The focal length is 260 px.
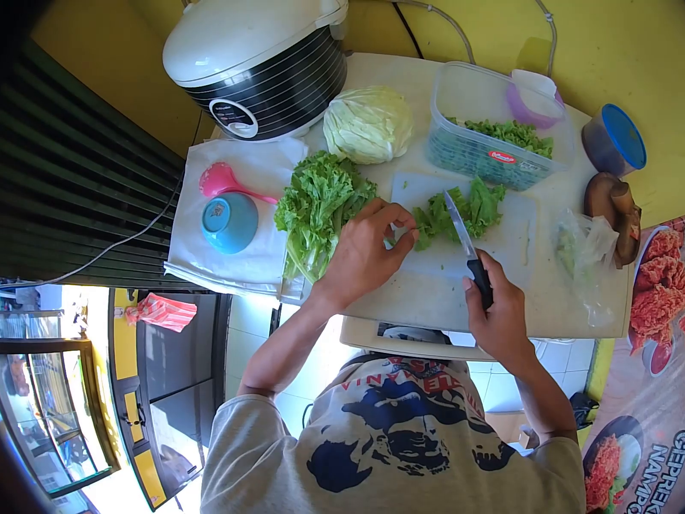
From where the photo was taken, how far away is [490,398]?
117.4 centimetres

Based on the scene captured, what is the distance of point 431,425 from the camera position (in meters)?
0.218

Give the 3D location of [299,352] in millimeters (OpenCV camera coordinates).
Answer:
(-57, 122, 320)

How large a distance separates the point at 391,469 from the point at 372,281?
0.635 ft

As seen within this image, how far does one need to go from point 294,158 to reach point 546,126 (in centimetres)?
41.5

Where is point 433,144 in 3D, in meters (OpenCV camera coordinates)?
(0.137, -0.172, 0.360)

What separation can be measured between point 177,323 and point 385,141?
1.061m

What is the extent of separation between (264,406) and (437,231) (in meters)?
0.329

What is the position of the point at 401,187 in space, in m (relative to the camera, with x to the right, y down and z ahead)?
(0.086, -0.102, 0.371)

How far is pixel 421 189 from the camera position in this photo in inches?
14.56

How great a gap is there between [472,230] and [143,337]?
3.644 feet

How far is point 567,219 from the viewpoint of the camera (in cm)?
29.9

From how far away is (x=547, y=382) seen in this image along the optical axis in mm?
236

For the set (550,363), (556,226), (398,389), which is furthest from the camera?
(550,363)

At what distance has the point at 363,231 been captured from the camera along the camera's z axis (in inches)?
11.16

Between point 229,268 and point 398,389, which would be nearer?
point 398,389

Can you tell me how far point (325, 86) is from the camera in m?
0.328

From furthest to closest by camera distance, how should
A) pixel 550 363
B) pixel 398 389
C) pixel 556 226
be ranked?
pixel 550 363
pixel 556 226
pixel 398 389

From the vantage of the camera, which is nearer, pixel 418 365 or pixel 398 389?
pixel 398 389

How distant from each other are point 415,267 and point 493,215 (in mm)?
140

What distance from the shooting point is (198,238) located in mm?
423

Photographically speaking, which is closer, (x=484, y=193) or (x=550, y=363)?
(x=484, y=193)

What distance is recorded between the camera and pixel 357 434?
0.209 metres
